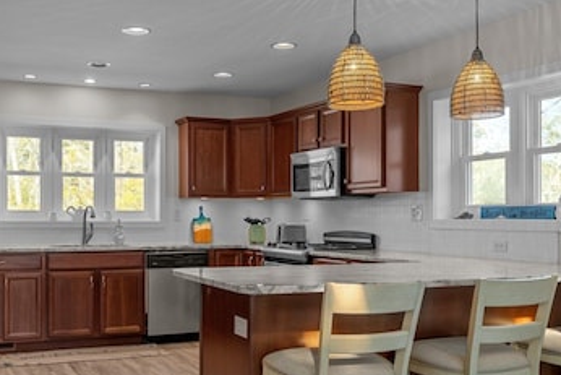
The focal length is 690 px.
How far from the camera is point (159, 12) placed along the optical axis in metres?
4.14

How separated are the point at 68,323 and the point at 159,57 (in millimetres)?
2311

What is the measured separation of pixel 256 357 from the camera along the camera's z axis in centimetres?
285

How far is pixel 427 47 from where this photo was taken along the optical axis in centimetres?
518

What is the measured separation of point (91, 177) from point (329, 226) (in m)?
2.32

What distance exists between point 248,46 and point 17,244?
2.81 meters

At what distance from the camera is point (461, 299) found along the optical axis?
11.0 feet

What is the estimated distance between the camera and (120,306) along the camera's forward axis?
19.0 ft

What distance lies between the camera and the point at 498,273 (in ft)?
10.9

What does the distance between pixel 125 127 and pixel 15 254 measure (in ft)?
5.78

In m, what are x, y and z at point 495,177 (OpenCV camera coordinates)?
(1.44, -0.06, 4.89)

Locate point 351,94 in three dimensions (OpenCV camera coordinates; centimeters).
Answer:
(32, -42, 325)

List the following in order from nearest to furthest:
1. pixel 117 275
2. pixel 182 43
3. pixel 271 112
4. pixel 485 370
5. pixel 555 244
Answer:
1. pixel 485 370
2. pixel 555 244
3. pixel 182 43
4. pixel 117 275
5. pixel 271 112

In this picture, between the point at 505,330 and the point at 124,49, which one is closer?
the point at 505,330

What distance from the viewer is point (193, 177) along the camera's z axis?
6624 mm

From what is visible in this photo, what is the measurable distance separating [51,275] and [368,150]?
2.75 m

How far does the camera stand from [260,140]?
6.79 m

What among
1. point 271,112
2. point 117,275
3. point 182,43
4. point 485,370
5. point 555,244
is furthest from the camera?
point 271,112

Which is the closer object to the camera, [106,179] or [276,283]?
[276,283]

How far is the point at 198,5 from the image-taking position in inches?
159

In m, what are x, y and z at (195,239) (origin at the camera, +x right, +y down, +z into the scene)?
(-0.85, 0.51, 6.82)

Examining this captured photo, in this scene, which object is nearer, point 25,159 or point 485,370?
point 485,370

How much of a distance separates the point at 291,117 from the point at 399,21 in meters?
1.94
